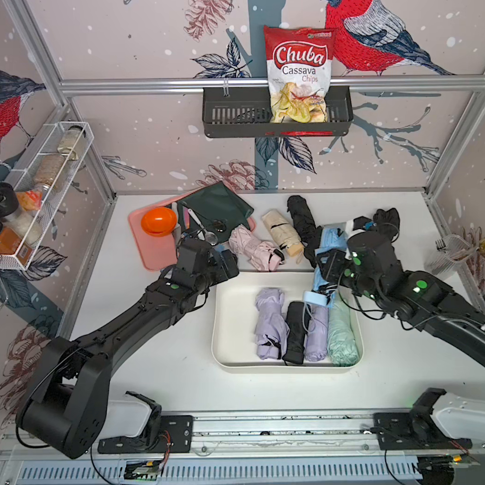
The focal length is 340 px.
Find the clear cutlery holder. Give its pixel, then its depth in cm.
(453, 254), 98.4 cm
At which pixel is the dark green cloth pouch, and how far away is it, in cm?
(217, 203), 119.6 cm
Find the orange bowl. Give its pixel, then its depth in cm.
(159, 222), 109.1 cm
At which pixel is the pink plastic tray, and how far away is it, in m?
(154, 251), 1.076 m
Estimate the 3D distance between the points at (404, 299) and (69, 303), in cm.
93.5
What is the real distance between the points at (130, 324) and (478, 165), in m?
1.083
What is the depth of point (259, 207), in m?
1.171
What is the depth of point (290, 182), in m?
1.252
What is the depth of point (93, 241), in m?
1.163
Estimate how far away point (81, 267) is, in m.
1.092
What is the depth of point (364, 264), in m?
0.572
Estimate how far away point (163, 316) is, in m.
0.578
